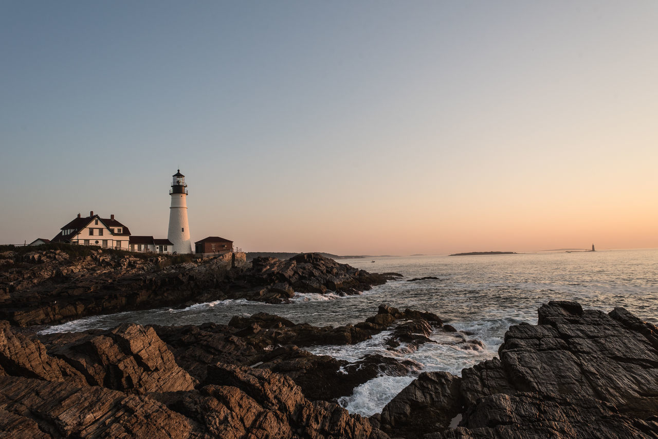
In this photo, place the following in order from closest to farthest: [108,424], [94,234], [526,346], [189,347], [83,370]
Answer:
[108,424] < [83,370] < [526,346] < [189,347] < [94,234]

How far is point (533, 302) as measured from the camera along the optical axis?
30875 millimetres

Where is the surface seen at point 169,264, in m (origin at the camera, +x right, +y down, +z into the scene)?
(-24.64, 6.94, 51.25)

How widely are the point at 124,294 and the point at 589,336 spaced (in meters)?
40.3

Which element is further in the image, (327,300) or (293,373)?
(327,300)

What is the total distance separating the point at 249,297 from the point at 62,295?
18.3 m

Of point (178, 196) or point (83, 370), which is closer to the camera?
point (83, 370)

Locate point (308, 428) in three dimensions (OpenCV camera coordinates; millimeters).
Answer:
(-460, 4747, 7523)

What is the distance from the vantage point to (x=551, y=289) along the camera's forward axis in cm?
4097

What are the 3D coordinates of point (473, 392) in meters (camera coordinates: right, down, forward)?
(4.68, 5.61, 10.73)

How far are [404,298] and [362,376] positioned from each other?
86.3ft

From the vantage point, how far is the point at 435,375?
1171 centimetres

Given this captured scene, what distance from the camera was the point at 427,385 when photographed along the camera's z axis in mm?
11250

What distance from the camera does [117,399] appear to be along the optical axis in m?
7.18

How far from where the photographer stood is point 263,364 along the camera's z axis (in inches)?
578

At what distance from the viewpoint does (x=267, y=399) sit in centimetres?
798

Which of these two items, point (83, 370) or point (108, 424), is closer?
point (108, 424)

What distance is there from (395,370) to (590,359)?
7.02 m

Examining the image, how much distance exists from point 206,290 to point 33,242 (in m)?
34.8

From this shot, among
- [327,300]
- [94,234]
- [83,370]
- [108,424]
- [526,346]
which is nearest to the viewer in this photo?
[108,424]

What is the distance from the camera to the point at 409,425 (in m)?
9.69

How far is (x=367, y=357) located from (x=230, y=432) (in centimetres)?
977

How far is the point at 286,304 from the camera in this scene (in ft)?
123
